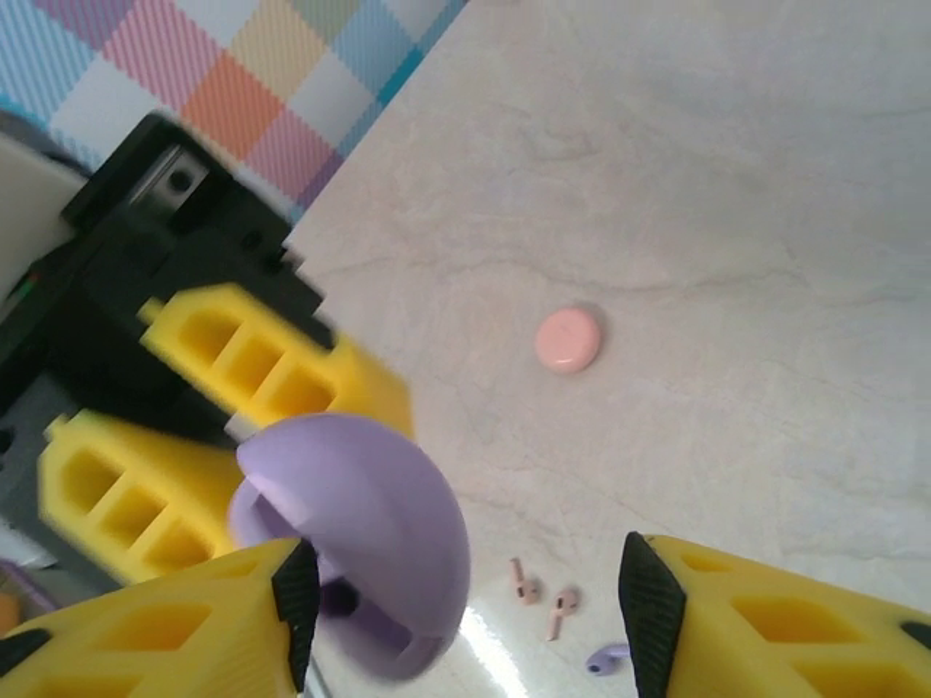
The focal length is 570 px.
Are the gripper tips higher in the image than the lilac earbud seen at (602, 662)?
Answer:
yes
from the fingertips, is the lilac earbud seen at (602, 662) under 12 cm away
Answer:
no
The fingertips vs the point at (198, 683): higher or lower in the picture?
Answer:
higher
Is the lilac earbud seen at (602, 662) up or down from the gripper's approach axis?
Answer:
down
